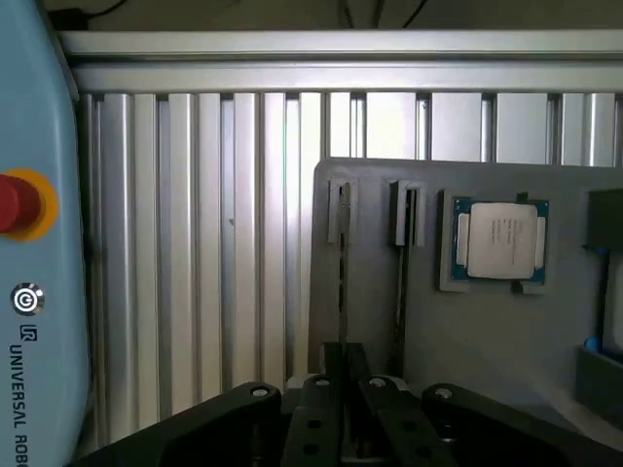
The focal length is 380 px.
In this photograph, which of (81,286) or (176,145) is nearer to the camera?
(81,286)

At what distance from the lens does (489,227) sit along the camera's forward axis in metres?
0.212

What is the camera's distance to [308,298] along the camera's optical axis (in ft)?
0.771

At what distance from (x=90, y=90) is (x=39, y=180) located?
7.3 cm

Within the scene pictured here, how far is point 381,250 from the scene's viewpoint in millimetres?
227

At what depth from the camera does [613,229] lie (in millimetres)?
203

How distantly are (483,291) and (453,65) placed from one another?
0.450 feet

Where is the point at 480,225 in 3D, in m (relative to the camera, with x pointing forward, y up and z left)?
(0.212, 0.007, -0.094)

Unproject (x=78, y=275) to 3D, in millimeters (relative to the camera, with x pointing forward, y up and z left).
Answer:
(203, -20, 124)

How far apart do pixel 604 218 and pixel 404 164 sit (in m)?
0.113

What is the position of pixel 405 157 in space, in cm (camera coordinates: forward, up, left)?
(23.2, 4.9, -5.7)

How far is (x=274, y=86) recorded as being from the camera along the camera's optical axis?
23.2 cm

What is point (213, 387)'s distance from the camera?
9.35 inches

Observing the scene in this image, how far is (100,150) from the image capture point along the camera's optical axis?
0.779 ft

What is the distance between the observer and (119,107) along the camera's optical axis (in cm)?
23.4

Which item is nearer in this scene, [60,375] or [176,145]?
[60,375]

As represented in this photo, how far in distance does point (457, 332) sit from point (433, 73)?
0.157 m

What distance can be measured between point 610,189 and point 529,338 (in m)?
0.095

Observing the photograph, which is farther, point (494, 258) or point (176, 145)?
point (176, 145)

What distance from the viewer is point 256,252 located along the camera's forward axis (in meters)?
0.236

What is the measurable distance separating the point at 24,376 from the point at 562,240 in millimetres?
310
